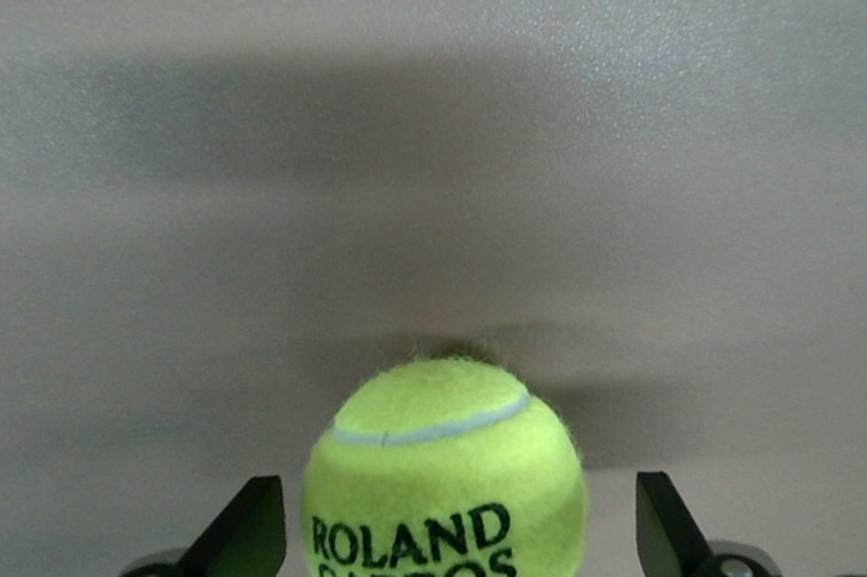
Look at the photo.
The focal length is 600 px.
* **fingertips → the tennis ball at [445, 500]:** 48 millimeters
